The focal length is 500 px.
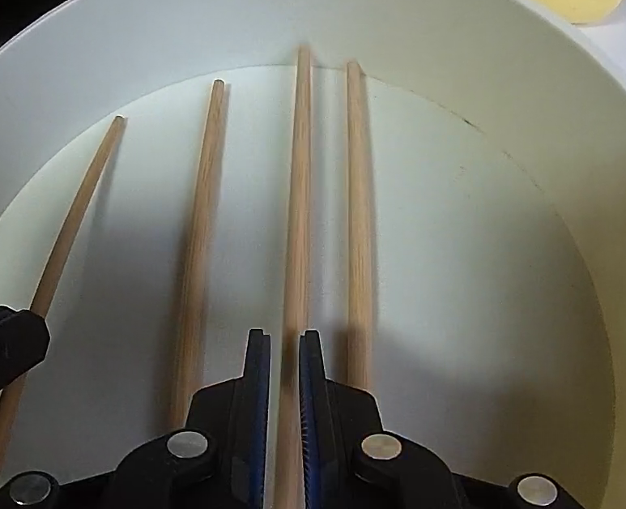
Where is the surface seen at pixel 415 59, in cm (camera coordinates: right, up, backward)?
(3.5, 6.5, -15.7)

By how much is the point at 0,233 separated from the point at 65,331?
7.0 centimetres

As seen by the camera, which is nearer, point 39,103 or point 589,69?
point 589,69

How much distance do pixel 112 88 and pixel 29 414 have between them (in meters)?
0.139

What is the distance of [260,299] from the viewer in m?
0.158

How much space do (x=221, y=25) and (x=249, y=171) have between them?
5.9 cm

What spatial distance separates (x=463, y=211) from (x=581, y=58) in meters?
0.064

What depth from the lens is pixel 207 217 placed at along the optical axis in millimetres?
171

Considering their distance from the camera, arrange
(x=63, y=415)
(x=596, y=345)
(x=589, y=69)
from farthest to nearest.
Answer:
(x=63, y=415), (x=596, y=345), (x=589, y=69)

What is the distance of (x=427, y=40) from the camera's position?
0.481 ft

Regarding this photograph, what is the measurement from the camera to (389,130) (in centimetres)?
16.9

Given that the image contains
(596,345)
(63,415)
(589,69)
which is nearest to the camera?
(589,69)

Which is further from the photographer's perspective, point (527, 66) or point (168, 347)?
point (168, 347)

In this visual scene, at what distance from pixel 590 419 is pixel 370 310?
7.4cm

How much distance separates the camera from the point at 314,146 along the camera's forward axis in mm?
173

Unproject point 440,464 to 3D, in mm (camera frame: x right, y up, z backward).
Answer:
(21, -34, -74)

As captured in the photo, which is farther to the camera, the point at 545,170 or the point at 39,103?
the point at 39,103

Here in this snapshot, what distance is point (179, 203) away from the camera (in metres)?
0.178

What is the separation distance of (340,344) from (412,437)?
35 mm

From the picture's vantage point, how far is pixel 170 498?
64 mm

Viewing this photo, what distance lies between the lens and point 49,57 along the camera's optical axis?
17.1 centimetres

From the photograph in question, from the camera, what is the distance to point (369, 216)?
15.9cm

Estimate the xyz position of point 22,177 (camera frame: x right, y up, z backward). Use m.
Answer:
(-0.134, 0.035, -0.200)
